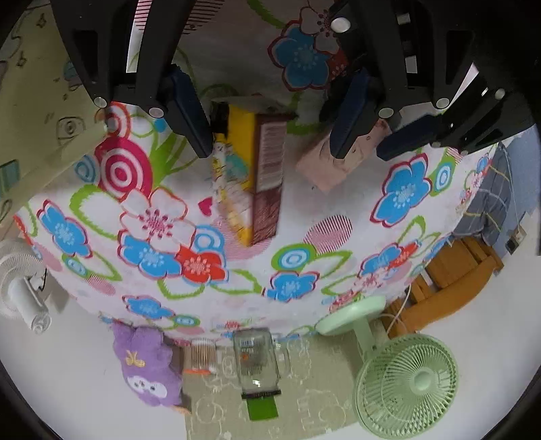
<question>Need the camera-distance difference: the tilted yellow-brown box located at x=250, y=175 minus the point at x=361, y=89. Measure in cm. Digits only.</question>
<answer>2.1</answer>
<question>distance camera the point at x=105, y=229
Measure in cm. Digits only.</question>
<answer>14.9</answer>
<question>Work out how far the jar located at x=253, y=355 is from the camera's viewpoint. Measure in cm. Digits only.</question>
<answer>29.7</answer>
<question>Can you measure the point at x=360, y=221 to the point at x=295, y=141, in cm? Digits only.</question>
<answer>11.6</answer>
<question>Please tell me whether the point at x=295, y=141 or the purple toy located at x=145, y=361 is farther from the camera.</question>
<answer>purple toy located at x=145, y=361</answer>
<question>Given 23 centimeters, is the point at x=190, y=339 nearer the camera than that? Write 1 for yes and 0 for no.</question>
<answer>0</answer>
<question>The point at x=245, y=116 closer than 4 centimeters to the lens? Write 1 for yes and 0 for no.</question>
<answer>0</answer>
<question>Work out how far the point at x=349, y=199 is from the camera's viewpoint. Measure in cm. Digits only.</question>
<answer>17.9</answer>
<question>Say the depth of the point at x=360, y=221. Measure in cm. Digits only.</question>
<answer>20.1</answer>
